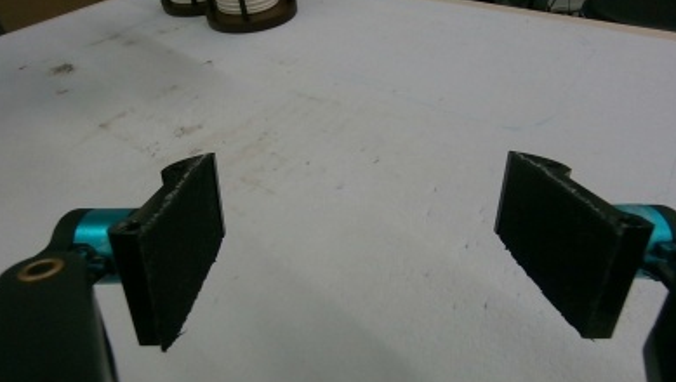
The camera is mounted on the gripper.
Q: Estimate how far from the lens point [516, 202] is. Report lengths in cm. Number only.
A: 10.0
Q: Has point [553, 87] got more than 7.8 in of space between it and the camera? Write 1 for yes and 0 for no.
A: 1
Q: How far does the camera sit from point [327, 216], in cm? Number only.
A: 21.2
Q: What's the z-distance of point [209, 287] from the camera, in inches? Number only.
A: 7.2
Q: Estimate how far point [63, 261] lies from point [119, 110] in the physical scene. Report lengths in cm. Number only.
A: 29.2
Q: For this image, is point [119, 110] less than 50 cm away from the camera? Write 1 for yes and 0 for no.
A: 1
